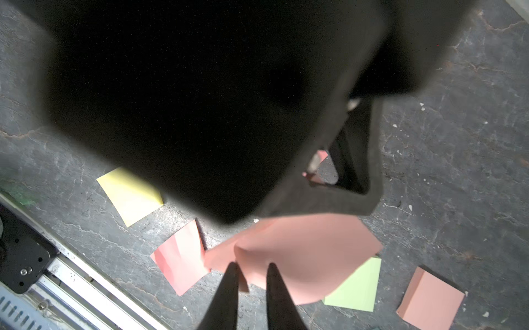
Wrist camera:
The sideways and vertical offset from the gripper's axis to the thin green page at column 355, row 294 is 15cm right and 20cm down.
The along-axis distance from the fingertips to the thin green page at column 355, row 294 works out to 11cm.
